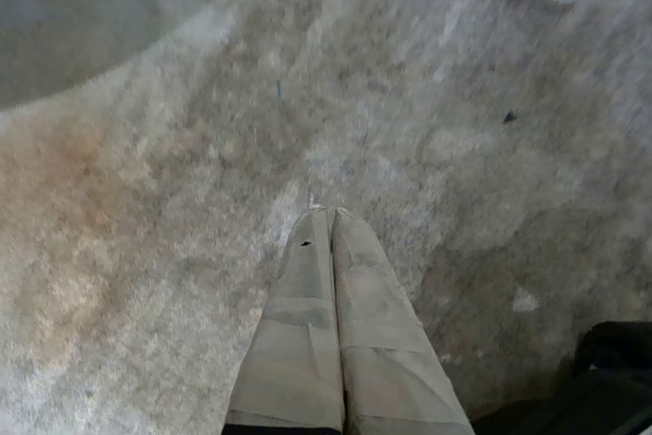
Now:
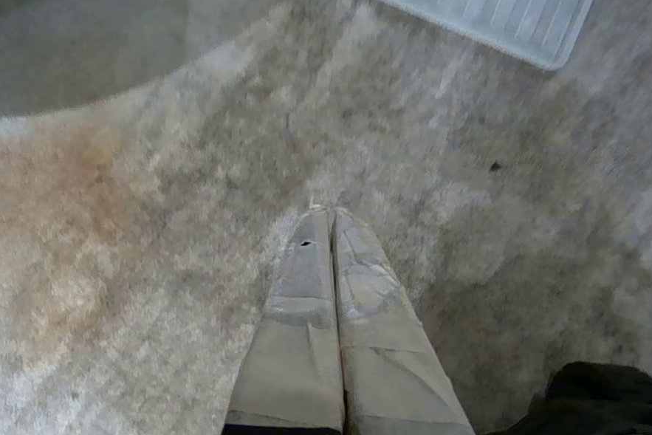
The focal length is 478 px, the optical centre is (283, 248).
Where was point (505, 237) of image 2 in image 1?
[524, 193]
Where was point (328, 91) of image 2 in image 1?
[321, 51]
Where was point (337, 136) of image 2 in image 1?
[335, 100]
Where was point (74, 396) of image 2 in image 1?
[89, 394]
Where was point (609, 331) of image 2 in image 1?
[642, 285]
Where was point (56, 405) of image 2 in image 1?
[72, 405]
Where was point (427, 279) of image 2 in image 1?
[443, 245]
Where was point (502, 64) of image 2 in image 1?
[512, 1]
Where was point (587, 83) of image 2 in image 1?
[610, 13]
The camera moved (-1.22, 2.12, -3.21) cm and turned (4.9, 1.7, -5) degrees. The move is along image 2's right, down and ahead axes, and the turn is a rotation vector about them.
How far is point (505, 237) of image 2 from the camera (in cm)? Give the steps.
Same point in image 1: (524, 193)
Lens distortion: small
Without the rotation = (524, 193) rotated by (-4.9, -1.7, 5) degrees = (508, 255)
Parallax in y = 255 - 237 = 18 px
Pixels from centre = 255 - 248 = 7 px
Depth = (focal length * move down - pixels from centre * move ahead) / parallax = (478 * 2.12 - 7 * (-3.21)) / 18 = (1013.36 - (-22.47)) / 18 = 1035.83 / 18 = 57.5 cm
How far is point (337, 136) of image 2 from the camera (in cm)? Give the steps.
Same point in image 1: (335, 100)
Lens distortion: small
Without the rotation = (335, 100) rotated by (-4.9, -1.7, 5) degrees = (330, 148)
Parallax in y = 148 - 136 = 12 px
Pixels from centre = 148 - 248 = -100 px
Depth = (focal length * move down - pixels from centre * move ahead) / parallax = (478 * 2.12 - (-100) * (-3.21)) / 12 = (1013.36 - 321) / 12 = 692.36 / 12 = 57.7 cm
